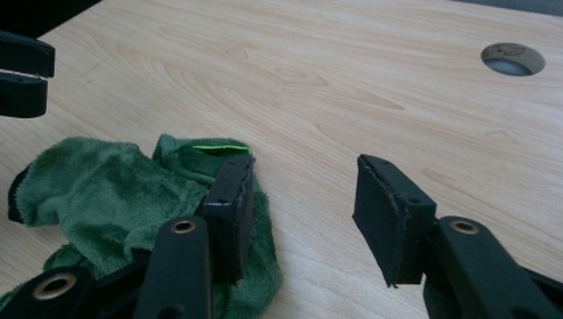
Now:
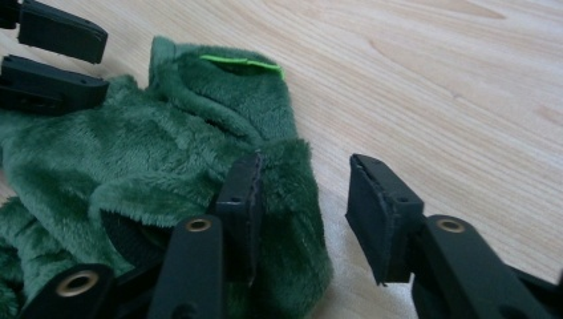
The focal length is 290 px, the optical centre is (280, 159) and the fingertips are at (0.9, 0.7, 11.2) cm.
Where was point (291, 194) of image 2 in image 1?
[254, 226]
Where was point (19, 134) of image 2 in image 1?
[65, 204]
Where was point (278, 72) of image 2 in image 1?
[245, 150]
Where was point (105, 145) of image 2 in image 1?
[130, 204]
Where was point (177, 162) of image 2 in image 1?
[180, 211]
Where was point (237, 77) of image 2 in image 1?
[216, 157]
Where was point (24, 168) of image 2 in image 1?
[75, 226]
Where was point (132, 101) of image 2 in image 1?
[142, 166]
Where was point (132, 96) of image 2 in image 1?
[141, 161]
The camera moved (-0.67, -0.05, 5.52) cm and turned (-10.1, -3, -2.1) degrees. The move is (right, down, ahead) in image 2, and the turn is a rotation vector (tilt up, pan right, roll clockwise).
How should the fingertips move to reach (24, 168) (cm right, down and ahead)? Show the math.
Same point in image 1: (75, 226)
Lens distortion: small
Without the rotation = (75, 226) rotated by (10.1, 3, 2.1) degrees = (100, 166)
Disparity in x = 100 - 24 = 76 px
Pixels from centre = 100 - 280 = -180 px
Depth = (focal length · move right - pixels from centre · move ahead) / disparity = (290 · (-0.67) - (-180) · 5.52) / 76 = (-194.3 - (-993.6)) / 76 = 799.3 / 76 = 10.5 cm
Right of the camera = (x - centre x) · depth / focal length = (24 - 280) · 10.5 / 290 = -9.3 cm
Down from the camera = (y - centre y) · depth / focal length = (168 - 159) · 10.5 / 290 = 0.3 cm
From the fingertips = (right, down, depth) - fingertips = (-9.3, 0.3, 10.5) - (0.9, 0.7, 11.2) = (-10.2, -0.4, -0.7) cm
Between the fingers? no
